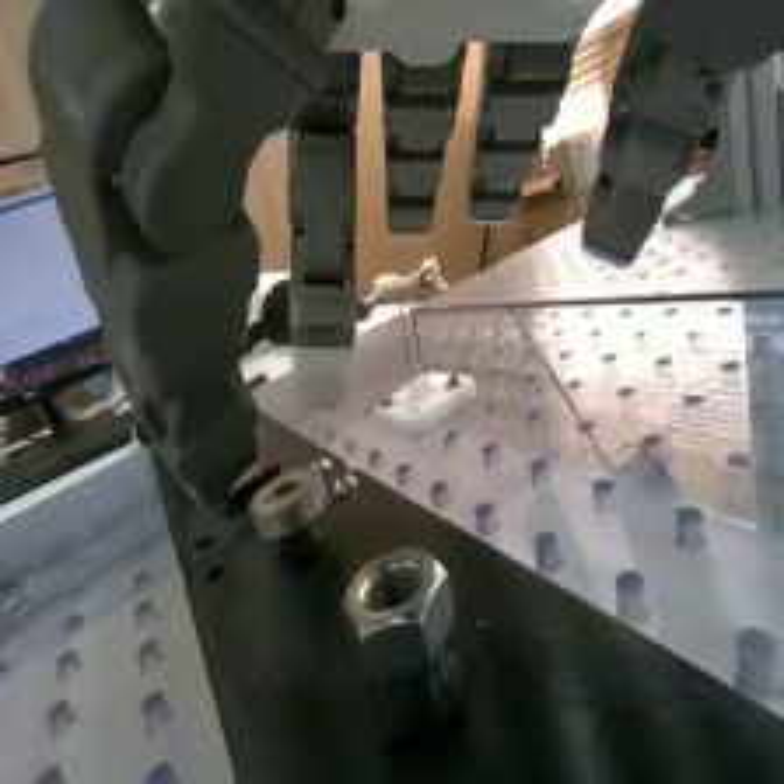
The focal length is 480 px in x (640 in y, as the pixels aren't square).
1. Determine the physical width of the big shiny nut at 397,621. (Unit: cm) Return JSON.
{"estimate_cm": 1.7}
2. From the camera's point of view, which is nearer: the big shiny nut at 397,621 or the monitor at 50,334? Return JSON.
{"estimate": "big shiny nut"}
